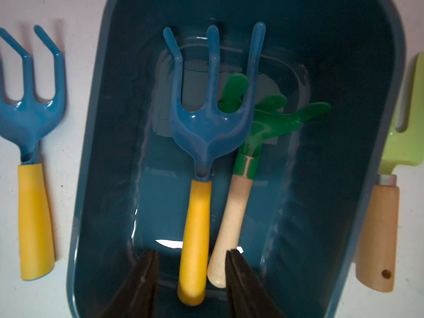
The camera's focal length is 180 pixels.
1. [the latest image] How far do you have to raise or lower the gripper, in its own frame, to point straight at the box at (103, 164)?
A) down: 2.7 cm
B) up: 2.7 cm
B)
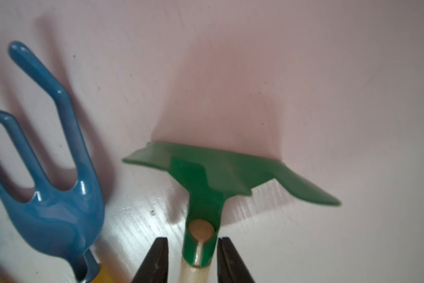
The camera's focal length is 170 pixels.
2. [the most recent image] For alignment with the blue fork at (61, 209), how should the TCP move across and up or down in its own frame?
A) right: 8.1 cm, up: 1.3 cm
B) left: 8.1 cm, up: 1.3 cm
B)
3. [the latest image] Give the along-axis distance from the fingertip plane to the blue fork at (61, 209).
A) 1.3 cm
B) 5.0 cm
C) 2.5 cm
A)
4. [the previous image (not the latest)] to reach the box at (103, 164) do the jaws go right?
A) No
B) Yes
A)
